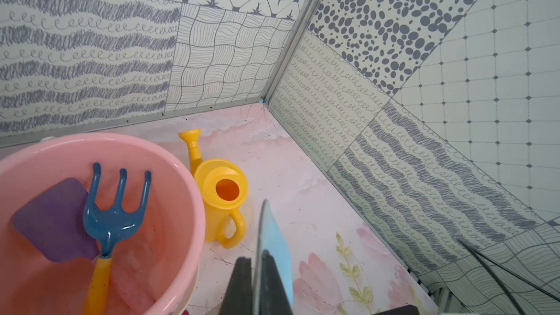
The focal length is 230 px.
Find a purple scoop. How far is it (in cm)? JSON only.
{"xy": [52, 220], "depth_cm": 27.6}
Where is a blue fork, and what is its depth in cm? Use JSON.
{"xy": [114, 213], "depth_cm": 30.6}
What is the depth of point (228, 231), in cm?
46.3
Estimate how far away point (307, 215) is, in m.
0.571
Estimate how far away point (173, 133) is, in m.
0.578
